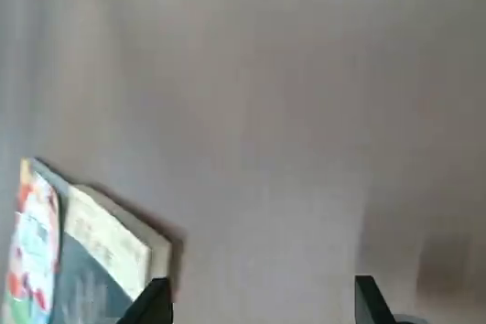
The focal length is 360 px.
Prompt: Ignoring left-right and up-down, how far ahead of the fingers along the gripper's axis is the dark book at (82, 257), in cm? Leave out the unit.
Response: 17.2

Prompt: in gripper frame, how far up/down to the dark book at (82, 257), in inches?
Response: down: 2.4

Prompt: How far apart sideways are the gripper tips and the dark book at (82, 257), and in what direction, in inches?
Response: left: 7.3

